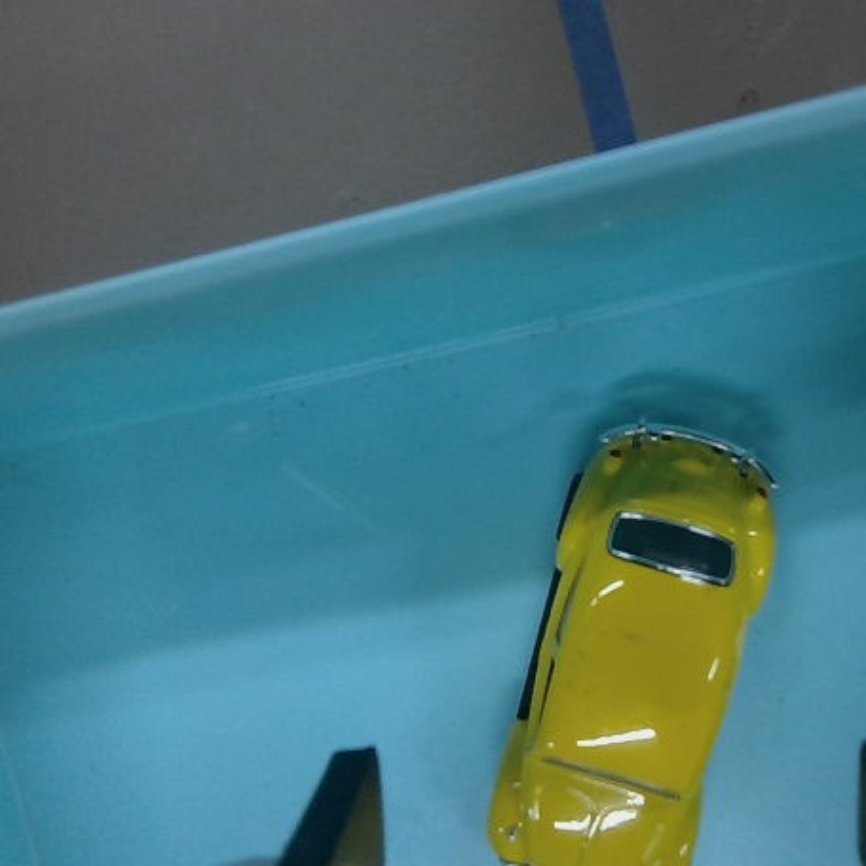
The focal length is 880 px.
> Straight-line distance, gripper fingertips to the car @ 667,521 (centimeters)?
about 5.1cm
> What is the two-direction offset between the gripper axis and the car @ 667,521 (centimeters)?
right by 1.2cm; up by 4.2cm
